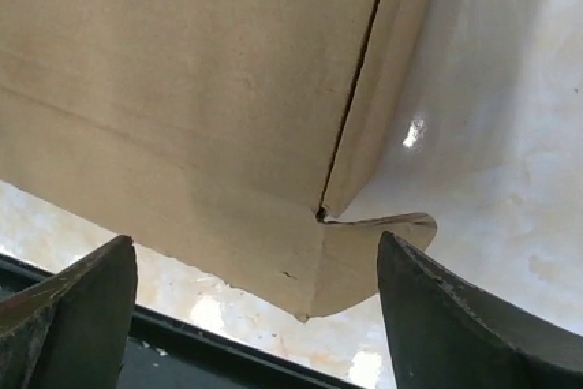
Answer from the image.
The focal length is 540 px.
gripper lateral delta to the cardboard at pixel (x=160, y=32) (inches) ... 1.1 left
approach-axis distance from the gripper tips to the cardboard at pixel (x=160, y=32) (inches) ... 1.9
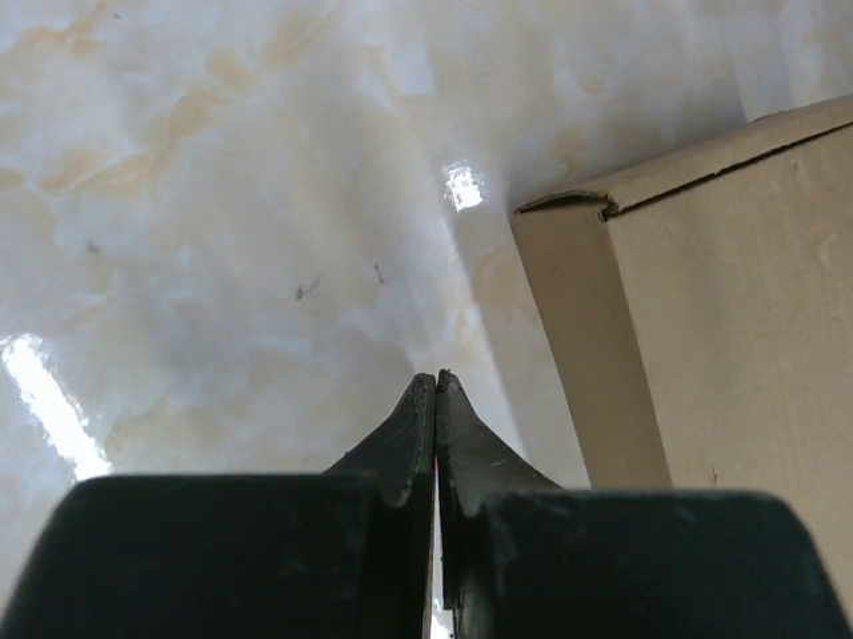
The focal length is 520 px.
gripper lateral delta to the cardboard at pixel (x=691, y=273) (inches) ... 2.4 right
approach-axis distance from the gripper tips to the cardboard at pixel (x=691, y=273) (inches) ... 0.3
